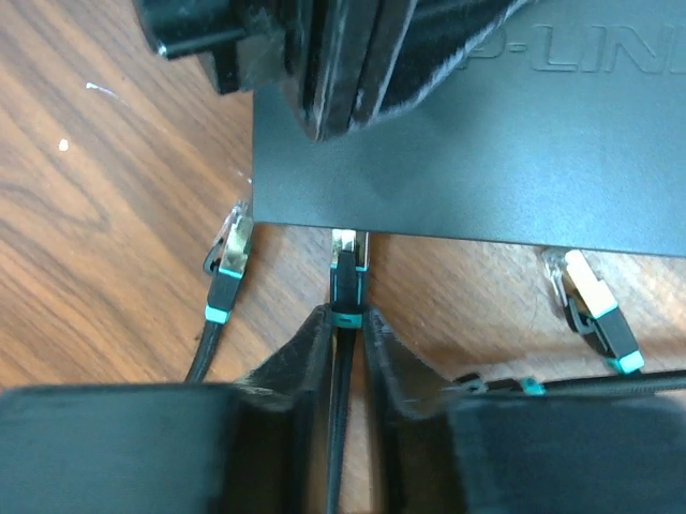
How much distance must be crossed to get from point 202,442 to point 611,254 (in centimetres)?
13.6

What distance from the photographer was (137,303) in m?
0.170

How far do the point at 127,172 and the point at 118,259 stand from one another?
3.5 centimetres

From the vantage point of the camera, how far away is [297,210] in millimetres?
122

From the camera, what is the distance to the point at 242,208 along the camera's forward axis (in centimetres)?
15.1

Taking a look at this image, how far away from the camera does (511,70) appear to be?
10.4cm

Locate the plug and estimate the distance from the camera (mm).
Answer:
[345, 273], 137 mm

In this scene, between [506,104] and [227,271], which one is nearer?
[506,104]

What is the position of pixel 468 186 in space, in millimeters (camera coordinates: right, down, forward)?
(31, -20, 111)

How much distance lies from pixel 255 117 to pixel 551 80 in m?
0.078

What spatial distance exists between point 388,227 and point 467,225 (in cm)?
2.1

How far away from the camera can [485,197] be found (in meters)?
0.111

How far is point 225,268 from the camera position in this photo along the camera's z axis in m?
0.150

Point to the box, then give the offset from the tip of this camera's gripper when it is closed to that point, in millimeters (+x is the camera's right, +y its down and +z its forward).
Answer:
(482, 150), offset (35, -47, -41)

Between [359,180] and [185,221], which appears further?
[185,221]

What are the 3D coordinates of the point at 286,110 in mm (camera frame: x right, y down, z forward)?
(-18, -42, 116)

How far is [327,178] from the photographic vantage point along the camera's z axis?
118 millimetres

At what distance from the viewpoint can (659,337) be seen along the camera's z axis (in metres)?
0.136
